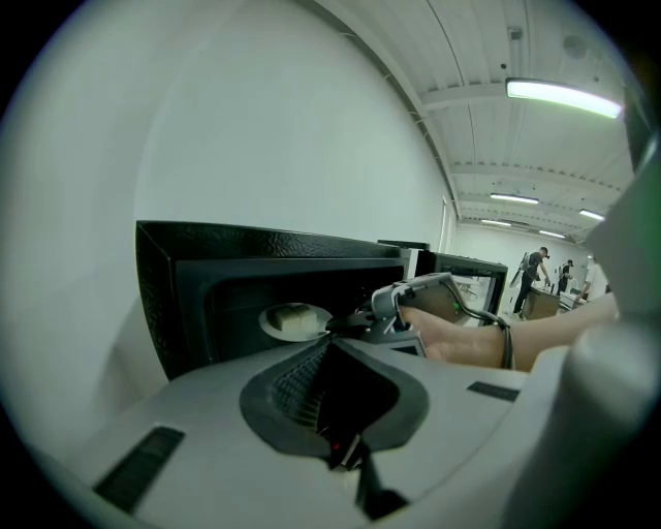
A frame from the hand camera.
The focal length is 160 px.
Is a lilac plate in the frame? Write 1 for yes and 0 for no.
0
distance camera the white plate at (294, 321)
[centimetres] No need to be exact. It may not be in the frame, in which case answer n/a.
28 cm
